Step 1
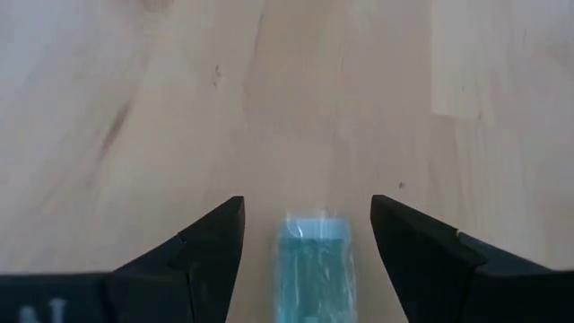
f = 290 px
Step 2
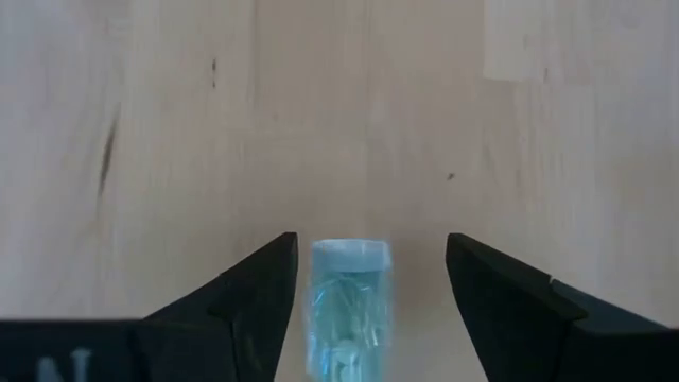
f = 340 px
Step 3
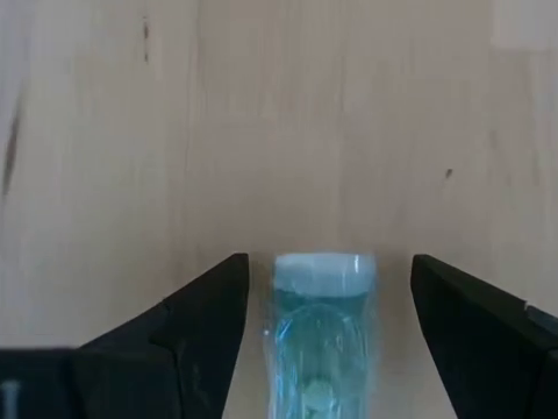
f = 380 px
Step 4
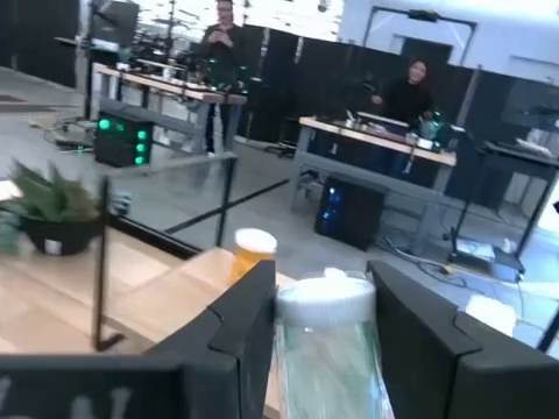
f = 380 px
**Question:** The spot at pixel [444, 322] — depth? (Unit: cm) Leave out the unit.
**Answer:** 6.8

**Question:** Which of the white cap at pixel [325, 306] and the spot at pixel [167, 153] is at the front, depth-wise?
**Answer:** white cap at pixel [325, 306]

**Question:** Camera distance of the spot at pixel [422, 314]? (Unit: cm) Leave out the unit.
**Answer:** 7.3

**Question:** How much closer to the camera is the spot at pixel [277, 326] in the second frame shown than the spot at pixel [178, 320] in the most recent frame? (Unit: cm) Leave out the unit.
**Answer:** 28.1

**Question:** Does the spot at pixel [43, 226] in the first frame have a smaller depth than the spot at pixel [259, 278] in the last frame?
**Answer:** No.

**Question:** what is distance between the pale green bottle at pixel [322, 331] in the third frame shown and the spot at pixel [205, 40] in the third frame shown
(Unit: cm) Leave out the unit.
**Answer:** 9.6

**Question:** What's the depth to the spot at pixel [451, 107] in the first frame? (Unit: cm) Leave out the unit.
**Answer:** 15.1

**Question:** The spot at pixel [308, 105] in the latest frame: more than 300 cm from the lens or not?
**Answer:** Yes.

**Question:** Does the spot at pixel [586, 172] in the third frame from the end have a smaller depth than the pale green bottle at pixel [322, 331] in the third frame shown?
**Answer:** No.

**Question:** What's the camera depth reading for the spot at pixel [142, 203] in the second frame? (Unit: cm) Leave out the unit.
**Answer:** 13.1

